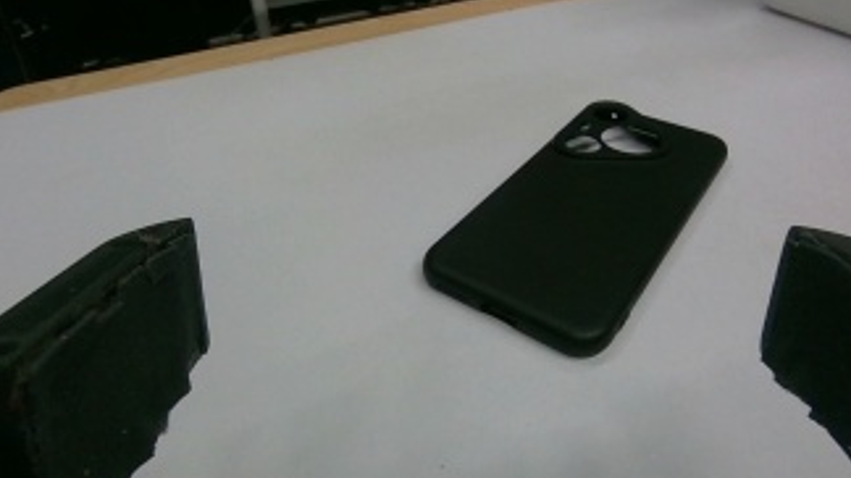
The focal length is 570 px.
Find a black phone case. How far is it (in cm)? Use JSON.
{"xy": [547, 258], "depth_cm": 21.7}
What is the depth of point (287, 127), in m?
0.325
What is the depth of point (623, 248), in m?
0.221
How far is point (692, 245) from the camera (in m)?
0.235
